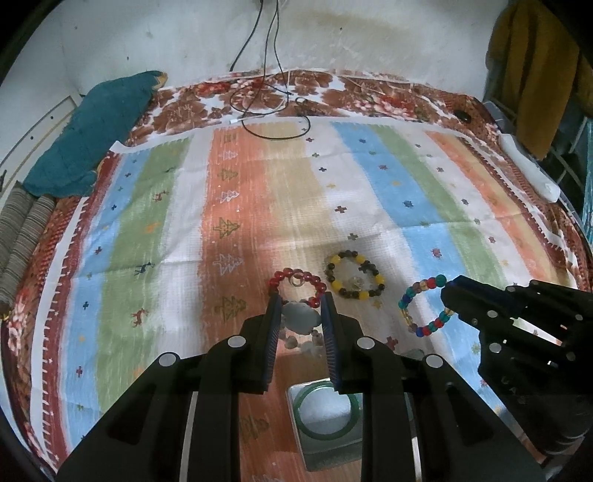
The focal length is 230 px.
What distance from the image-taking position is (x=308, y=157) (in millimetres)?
463

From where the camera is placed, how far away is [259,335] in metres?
0.081

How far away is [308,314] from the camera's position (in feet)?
0.409

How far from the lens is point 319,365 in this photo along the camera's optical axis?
0.782 ft

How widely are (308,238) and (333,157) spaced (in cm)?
23.0

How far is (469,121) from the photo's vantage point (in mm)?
707

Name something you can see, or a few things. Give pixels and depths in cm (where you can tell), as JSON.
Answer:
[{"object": "teal pillow", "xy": [93, 137]}, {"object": "green bangle", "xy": [326, 408]}, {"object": "brown floral bedsheet", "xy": [178, 111], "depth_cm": 58.1}, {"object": "yellow-and-dark bead bracelet", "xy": [354, 274]}, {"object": "small metal tray", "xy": [297, 419], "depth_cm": 19.5}, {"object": "striped cloth", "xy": [259, 204], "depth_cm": 37.8}]

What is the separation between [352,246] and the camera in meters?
0.338

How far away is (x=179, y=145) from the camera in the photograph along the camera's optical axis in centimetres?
48.6

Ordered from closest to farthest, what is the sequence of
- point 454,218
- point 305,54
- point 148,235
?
1. point 148,235
2. point 454,218
3. point 305,54

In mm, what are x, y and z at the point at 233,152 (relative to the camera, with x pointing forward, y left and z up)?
(460, 148, 202)

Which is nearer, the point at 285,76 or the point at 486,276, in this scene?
the point at 486,276

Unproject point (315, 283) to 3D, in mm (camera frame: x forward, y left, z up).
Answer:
(301, -20, -52)

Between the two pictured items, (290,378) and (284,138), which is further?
(284,138)

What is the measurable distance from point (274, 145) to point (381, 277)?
367mm

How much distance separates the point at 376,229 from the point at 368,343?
30.5cm

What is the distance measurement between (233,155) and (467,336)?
549 mm

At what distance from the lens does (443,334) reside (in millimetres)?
255
